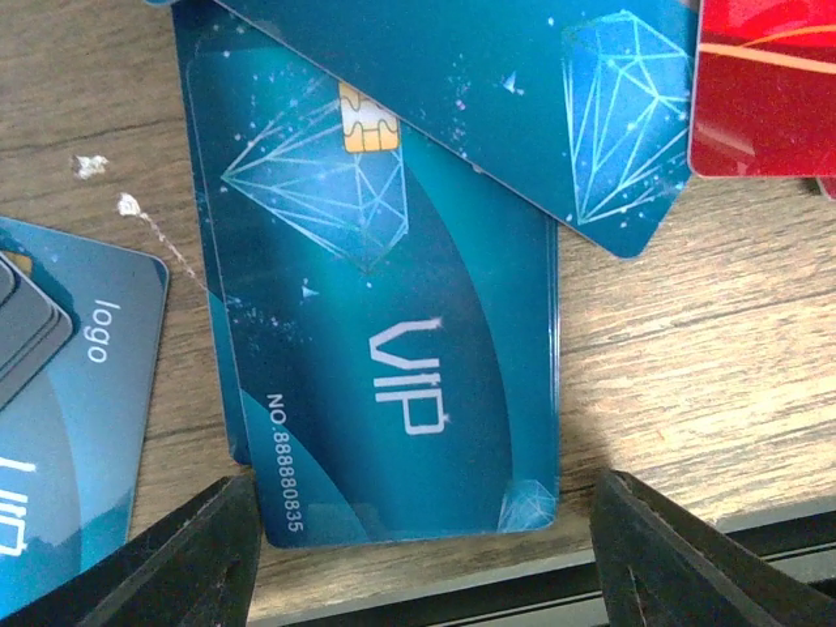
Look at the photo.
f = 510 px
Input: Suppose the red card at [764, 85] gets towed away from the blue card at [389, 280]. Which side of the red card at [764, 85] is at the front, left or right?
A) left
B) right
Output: B)
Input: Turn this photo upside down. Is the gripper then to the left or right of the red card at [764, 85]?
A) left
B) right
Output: B)
